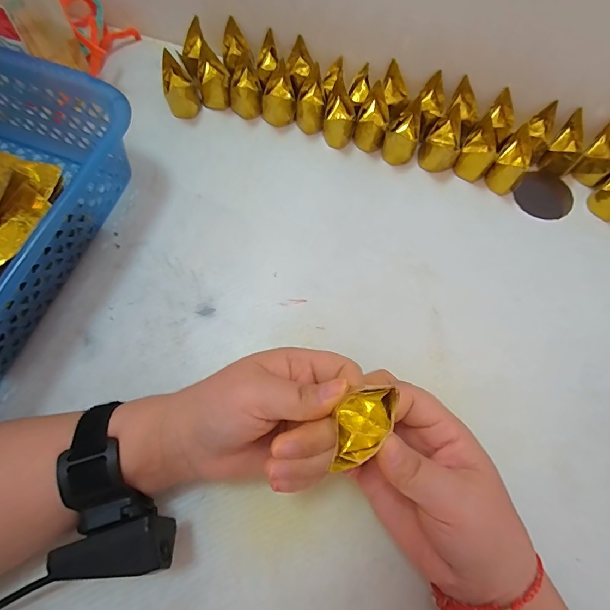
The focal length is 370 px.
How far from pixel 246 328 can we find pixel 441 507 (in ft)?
0.668

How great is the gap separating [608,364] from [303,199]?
311mm

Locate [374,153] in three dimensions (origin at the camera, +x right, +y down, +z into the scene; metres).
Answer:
(0.074, -0.161, 0.397)

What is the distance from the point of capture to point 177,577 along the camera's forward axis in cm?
26.8

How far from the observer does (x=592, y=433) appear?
1.004 feet

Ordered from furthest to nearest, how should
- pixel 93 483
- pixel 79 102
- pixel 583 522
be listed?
pixel 79 102, pixel 583 522, pixel 93 483

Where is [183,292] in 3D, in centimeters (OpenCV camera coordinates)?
(-11.1, -1.1, 34.1)

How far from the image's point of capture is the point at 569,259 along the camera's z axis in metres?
0.354

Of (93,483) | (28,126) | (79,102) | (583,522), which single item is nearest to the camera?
(93,483)

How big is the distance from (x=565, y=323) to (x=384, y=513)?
235mm

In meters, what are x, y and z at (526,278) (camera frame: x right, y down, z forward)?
(0.207, -0.025, 0.349)

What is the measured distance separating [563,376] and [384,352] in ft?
0.512

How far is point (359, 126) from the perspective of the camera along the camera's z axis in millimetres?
388

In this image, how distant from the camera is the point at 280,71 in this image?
39.1cm

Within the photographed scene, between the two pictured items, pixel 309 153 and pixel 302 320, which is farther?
pixel 309 153

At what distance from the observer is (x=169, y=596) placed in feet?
0.865

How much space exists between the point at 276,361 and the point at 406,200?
0.769 ft

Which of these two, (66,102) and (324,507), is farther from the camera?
(66,102)

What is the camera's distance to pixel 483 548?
0.197 m

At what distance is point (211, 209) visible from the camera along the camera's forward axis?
372 millimetres

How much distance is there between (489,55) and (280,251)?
34.7cm

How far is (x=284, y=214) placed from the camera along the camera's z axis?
0.369 metres

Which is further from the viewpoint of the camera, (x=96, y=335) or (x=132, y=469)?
(x=96, y=335)
